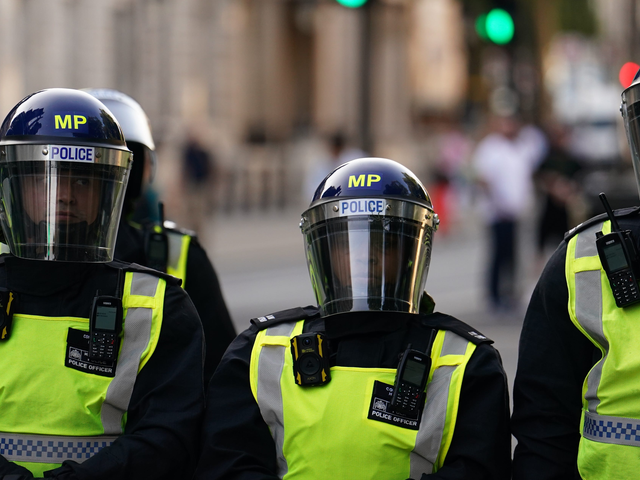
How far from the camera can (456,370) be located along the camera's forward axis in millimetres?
7540

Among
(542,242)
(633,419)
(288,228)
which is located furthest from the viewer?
(288,228)

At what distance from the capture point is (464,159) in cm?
7400

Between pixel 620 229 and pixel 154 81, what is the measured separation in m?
68.1

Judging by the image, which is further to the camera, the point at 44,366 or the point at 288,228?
the point at 288,228

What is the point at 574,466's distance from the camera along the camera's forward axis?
7.59 m

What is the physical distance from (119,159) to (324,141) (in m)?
71.4

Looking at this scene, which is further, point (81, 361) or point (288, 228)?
point (288, 228)

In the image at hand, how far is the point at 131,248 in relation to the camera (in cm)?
1035

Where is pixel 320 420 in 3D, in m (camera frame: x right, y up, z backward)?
(0.00, -0.41, -7.48)

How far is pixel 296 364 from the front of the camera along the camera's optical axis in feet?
24.8

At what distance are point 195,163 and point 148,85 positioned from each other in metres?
23.9

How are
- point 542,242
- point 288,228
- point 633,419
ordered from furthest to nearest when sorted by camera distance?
point 288,228 > point 542,242 > point 633,419

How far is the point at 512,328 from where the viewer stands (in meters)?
28.1

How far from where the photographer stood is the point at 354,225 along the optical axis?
7.88m

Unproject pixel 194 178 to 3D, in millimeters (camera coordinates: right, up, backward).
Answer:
(-1970, 964, -51185)

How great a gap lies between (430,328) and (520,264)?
3107 centimetres

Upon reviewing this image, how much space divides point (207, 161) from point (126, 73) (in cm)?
2220

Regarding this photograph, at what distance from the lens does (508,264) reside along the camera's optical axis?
98.6ft

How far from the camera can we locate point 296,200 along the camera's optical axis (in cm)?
7656

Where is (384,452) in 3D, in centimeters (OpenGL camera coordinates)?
(15, -48, -746)

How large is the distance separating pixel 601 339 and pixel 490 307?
2299cm
